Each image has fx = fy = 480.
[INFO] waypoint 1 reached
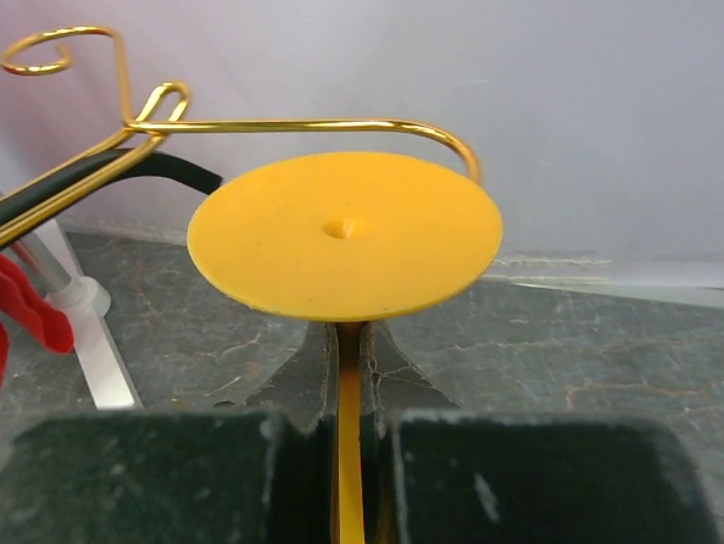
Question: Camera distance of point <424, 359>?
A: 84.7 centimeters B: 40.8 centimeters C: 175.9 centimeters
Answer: B

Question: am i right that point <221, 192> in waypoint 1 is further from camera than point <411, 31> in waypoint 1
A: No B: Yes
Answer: A

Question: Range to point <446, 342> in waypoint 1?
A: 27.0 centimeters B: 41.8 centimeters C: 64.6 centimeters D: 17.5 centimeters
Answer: B

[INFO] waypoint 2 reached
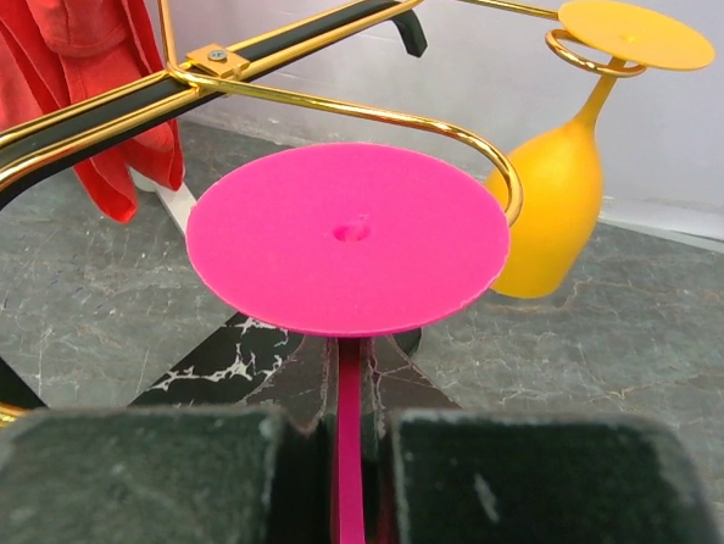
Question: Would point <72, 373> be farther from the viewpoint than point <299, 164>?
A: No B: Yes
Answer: B

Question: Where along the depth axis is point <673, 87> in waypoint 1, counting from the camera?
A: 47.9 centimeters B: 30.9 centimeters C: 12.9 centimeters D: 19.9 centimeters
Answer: B

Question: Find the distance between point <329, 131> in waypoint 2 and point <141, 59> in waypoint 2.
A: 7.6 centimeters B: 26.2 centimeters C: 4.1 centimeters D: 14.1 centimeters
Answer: B

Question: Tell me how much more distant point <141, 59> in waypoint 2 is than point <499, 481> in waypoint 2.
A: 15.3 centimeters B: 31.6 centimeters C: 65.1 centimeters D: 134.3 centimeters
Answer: B

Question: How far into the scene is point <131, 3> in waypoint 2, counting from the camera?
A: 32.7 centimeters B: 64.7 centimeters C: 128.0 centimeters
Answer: A

